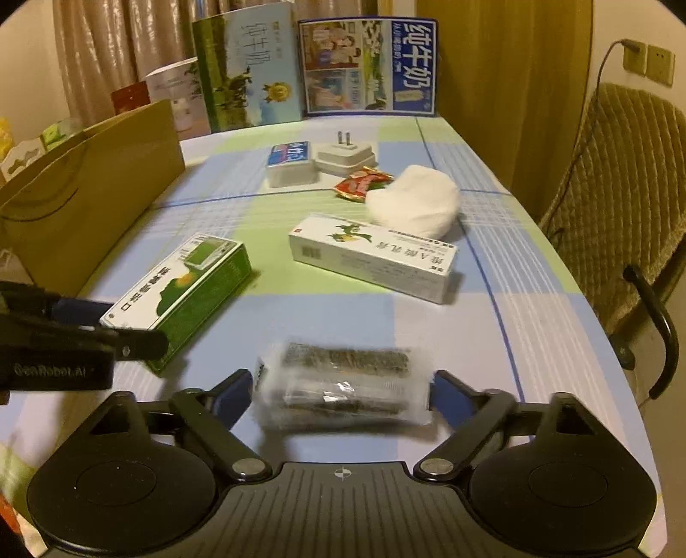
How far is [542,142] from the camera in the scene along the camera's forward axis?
69.9 cm

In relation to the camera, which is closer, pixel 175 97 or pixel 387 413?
pixel 387 413

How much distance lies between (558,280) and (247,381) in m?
0.254

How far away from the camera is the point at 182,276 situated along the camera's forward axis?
0.211 meters

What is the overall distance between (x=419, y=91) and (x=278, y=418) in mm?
671

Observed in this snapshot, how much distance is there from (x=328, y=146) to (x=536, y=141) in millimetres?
683

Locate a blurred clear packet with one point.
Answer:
(343,382)

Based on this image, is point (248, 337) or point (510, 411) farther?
point (248, 337)

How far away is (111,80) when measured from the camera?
1.125 meters

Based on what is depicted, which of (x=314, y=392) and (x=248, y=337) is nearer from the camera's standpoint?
(x=314, y=392)

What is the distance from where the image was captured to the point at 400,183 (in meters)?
0.291

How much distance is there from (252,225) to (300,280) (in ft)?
0.359

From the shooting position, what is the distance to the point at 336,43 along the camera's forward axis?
499 mm

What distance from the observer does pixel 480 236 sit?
280 mm

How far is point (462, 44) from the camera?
53.8cm

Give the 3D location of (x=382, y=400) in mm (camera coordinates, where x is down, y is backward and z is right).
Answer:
(41, -122, 16)

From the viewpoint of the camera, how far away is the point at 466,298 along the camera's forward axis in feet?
0.732

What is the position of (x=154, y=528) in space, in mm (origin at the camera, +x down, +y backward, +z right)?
(37, -35, -30)
